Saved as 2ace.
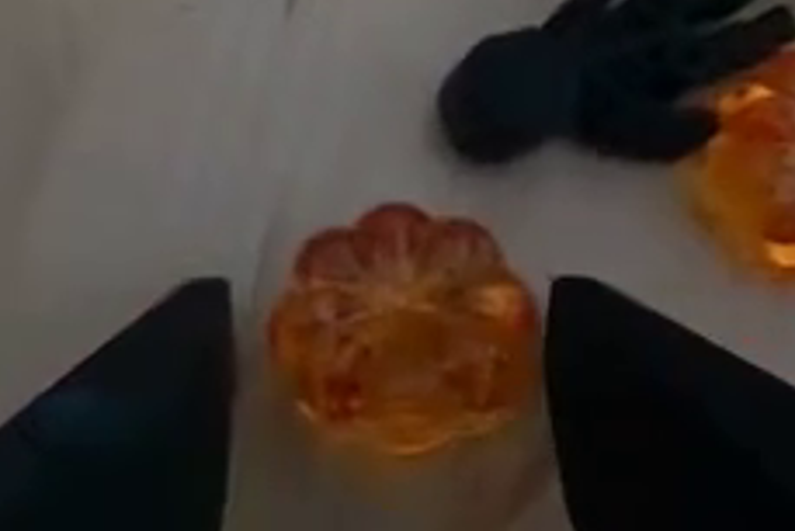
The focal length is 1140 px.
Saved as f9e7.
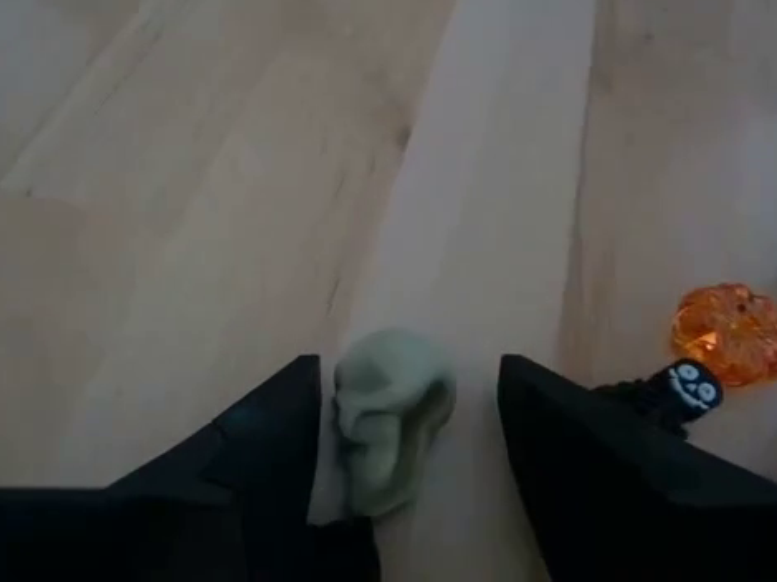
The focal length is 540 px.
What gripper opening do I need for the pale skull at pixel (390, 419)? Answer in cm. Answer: 2.0cm
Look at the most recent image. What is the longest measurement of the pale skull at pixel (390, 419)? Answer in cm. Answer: 3.3cm
